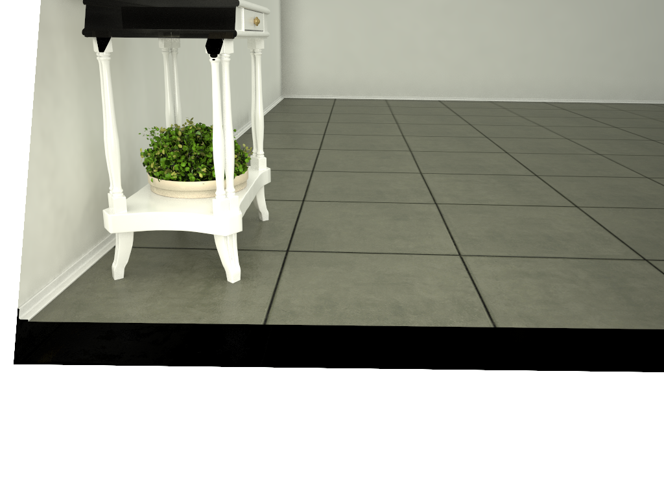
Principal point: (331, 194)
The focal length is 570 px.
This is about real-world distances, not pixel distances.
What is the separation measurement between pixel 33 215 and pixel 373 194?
4.96ft

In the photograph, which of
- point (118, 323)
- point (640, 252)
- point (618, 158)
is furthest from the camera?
point (618, 158)

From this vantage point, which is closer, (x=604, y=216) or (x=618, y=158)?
(x=604, y=216)

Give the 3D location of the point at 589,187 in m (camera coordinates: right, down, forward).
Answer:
(1.28, -0.04, 2.84)

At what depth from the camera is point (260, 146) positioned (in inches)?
85.5

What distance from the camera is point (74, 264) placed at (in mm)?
1745

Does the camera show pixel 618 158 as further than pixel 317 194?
Yes

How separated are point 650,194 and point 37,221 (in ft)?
8.51

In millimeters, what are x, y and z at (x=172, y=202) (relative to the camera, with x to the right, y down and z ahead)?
(-488, 24, 1753)

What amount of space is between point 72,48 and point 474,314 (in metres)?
1.39

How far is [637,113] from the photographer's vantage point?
5658 mm

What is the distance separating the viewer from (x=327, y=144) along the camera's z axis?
386 centimetres

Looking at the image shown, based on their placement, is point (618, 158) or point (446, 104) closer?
point (618, 158)

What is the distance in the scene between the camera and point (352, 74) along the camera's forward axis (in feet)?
21.8

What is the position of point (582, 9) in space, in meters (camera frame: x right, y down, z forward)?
(2.79, -2.06, 6.36)

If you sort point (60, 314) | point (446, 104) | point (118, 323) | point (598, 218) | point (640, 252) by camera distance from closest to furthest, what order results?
point (60, 314) < point (118, 323) < point (640, 252) < point (598, 218) < point (446, 104)

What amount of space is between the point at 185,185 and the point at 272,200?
790 millimetres

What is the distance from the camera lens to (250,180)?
2.03 metres

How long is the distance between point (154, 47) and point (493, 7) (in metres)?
4.95

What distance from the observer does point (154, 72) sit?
242cm

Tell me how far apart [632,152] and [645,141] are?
526 millimetres

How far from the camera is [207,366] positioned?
1.45 meters

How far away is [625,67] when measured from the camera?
6.51 meters
